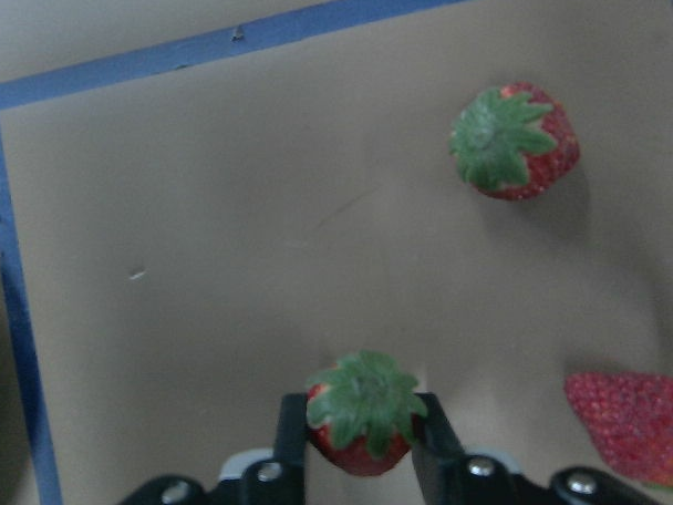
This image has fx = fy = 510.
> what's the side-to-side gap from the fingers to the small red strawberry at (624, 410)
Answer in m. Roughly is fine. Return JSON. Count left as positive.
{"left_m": -0.07}
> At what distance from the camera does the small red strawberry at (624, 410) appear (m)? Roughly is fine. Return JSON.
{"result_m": 0.14}
